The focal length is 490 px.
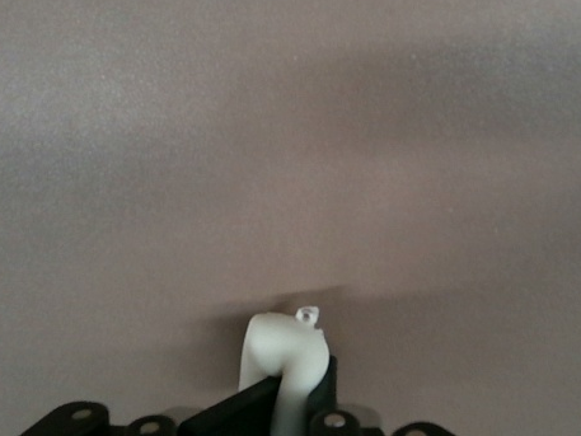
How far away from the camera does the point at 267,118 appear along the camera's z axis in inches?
6.27

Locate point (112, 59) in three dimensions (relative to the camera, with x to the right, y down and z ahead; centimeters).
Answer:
(-5.5, -5.0, 15.8)

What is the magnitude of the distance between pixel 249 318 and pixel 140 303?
38 mm

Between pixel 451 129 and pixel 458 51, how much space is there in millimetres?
24

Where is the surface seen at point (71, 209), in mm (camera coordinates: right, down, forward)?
(-72, -3, 170)

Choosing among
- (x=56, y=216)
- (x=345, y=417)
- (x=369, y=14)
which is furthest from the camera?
(x=56, y=216)

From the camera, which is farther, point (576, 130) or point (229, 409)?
point (576, 130)

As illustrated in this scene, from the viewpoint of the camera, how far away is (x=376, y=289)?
0.558 ft

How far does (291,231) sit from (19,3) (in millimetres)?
109

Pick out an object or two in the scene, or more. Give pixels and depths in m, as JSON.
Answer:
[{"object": "bun", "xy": [281, 397], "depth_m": 0.138}]

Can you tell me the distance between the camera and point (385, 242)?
0.166m

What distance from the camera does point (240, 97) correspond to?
0.519 feet

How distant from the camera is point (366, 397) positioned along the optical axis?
0.590 feet

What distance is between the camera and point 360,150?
160 mm

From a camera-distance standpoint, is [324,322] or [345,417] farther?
[324,322]

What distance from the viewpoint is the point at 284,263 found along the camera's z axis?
0.170 meters

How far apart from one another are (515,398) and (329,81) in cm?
13.4

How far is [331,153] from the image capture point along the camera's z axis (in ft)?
0.527
